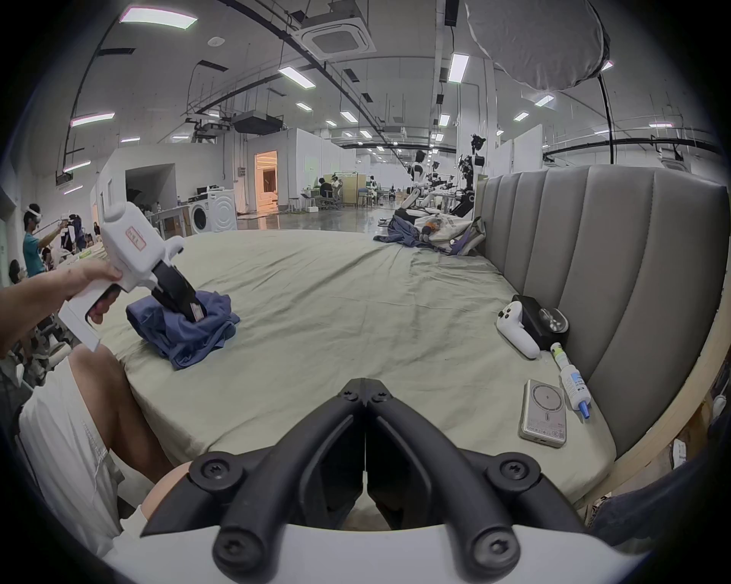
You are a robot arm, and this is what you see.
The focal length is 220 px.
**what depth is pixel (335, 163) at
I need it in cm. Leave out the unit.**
678.1

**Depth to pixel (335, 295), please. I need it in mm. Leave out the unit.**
479

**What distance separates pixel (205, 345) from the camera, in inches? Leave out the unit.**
11.0

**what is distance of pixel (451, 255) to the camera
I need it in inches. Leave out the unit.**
31.9

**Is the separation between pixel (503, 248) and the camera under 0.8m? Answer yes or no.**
yes

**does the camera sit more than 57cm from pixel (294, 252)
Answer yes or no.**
yes

